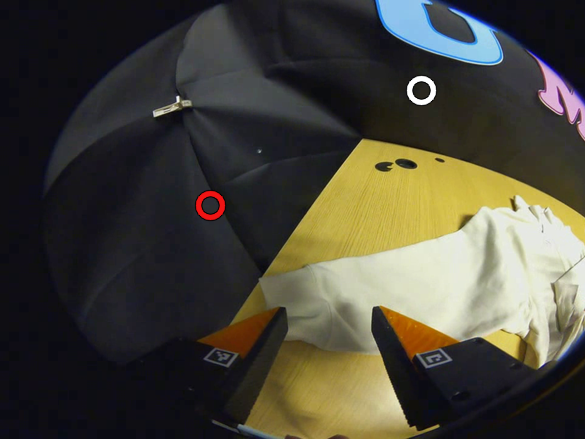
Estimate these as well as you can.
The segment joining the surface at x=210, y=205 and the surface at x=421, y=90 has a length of 25 inches.
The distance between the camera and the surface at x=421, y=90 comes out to 11 inches.
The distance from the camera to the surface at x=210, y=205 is 20 inches.
